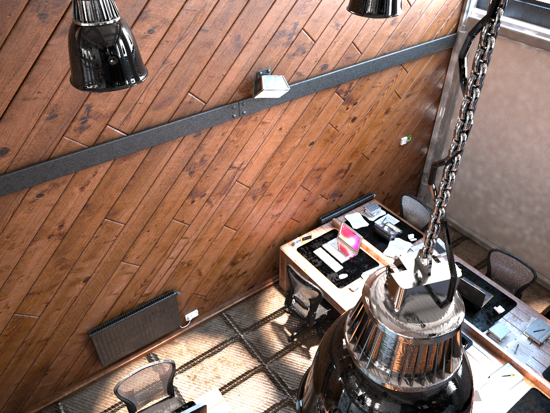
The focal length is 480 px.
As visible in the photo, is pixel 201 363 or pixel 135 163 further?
pixel 201 363

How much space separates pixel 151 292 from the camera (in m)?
5.34

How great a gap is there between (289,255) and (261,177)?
117 cm

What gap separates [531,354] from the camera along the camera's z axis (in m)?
4.93

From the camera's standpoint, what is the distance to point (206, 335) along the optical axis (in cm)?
598

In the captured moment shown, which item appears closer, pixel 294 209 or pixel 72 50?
pixel 72 50

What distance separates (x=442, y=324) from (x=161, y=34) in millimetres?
3598

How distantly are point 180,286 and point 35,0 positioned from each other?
3.36 m

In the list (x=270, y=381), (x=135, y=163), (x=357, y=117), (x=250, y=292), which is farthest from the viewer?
(x=250, y=292)

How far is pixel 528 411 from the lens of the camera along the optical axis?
445 cm

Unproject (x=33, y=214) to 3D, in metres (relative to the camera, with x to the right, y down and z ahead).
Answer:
(-2.04, 0.07, 4.01)

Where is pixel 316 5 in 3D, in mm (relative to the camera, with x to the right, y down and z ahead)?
(407, -1963, 4661)

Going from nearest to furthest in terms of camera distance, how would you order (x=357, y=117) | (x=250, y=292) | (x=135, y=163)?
(x=135, y=163), (x=357, y=117), (x=250, y=292)

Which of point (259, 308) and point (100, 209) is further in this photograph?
point (259, 308)

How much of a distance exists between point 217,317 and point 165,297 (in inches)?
38.2

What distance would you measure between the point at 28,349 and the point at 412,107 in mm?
5444

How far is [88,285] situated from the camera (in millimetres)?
4758

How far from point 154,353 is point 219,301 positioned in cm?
100

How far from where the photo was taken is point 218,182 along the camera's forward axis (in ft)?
16.7

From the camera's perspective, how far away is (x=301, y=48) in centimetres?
482

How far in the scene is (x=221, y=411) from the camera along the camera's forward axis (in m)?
4.44

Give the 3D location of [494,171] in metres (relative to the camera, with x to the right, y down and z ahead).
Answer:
(3.07, -0.49, 6.67)

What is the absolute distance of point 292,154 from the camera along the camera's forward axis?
5.57 m
